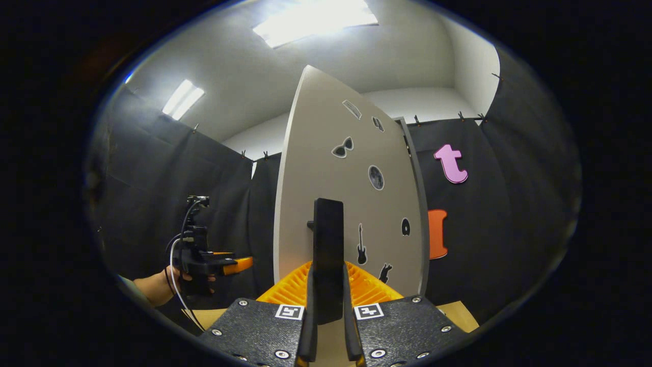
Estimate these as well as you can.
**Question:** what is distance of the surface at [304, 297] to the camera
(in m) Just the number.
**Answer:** 0.078

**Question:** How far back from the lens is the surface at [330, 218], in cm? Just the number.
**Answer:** 12.2

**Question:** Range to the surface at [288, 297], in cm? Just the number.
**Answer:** 7.6

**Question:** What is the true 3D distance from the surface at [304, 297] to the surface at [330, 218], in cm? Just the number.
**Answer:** 6.8

